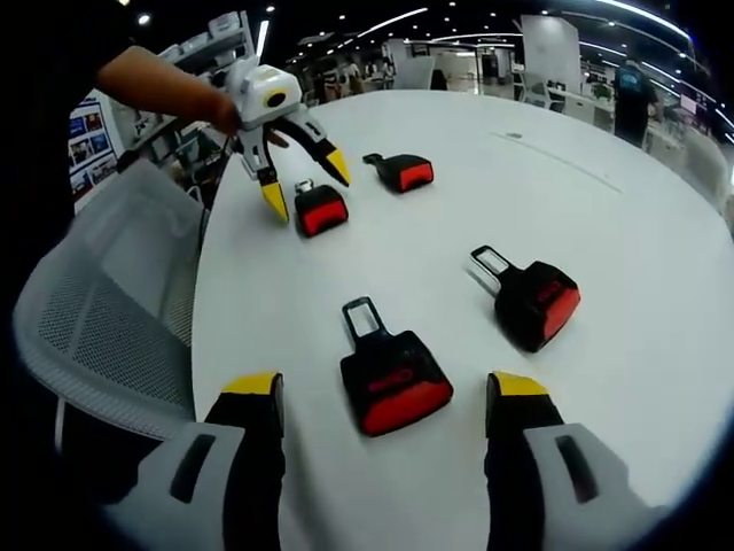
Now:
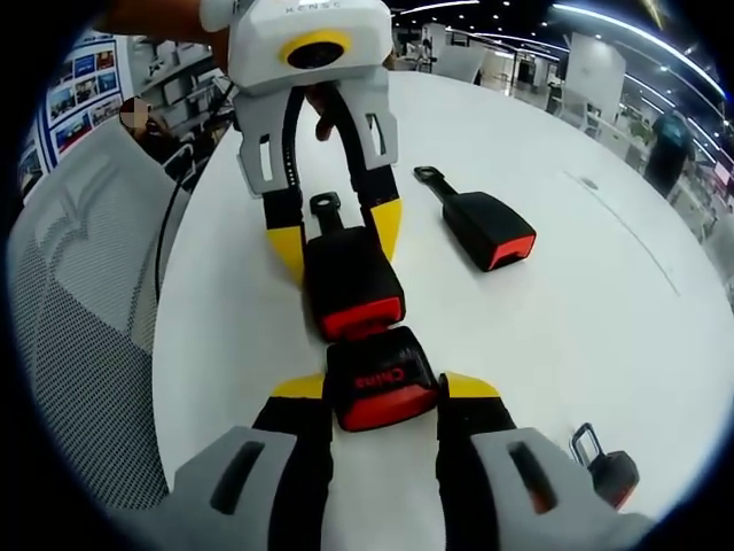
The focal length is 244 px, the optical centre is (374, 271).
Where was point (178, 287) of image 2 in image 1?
[213, 249]
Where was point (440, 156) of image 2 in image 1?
[384, 147]
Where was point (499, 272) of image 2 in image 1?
[413, 192]
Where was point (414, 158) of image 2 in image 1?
[365, 153]
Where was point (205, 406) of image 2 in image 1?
[233, 292]
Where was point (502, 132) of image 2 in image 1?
[441, 121]
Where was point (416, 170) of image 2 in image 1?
[364, 157]
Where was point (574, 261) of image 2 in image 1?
[480, 178]
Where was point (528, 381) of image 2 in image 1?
[433, 234]
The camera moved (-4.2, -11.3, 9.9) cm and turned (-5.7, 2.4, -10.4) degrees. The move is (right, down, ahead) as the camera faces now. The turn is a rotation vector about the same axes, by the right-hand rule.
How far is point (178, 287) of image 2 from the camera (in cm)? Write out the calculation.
Same point in image 1: (213, 249)
Lens distortion: too large to triangulate
Depth ~ 17.0 cm
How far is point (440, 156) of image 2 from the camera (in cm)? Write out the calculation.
Same point in image 1: (384, 147)
Lens distortion: too large to triangulate
Depth ~ 29.6 cm
